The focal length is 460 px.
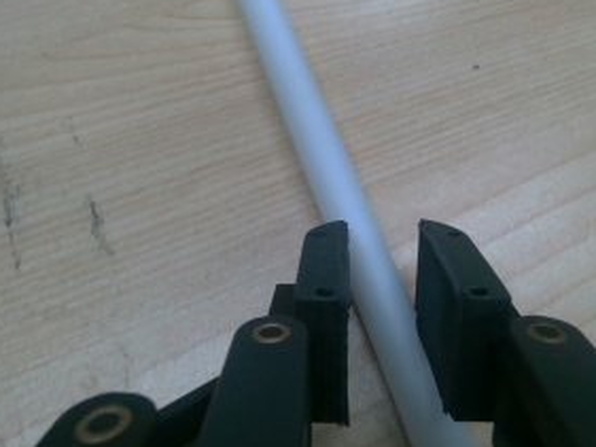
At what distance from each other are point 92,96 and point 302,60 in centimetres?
6.3

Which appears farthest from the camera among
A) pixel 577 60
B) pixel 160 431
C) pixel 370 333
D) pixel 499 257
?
pixel 577 60

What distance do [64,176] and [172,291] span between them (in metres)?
0.05

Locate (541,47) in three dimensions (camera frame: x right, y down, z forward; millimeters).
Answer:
(78, -56, 141)

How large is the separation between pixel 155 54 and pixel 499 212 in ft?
0.37

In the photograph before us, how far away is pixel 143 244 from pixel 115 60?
63mm

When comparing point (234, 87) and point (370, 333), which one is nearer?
point (370, 333)

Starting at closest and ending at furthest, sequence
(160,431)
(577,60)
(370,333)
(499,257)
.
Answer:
(160,431) → (370,333) → (499,257) → (577,60)

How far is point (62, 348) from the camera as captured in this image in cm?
11.2

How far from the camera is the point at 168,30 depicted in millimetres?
150

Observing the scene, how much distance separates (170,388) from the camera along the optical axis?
107 mm

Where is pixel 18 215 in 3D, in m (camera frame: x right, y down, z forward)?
(-0.073, -0.002, 0.126)

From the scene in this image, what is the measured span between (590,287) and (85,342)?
0.12m

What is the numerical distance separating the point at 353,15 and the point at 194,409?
0.13m

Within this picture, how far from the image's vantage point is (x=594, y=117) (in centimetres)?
13.0

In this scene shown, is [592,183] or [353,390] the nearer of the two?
[353,390]

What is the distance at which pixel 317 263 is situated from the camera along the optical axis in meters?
0.08

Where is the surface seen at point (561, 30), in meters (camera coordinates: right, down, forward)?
(0.085, -0.063, 0.143)

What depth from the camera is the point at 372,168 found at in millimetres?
126

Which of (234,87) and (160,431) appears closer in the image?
(160,431)

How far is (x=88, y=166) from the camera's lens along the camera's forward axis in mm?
131

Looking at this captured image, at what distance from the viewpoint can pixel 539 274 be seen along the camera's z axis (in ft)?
0.37

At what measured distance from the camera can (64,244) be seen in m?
0.12
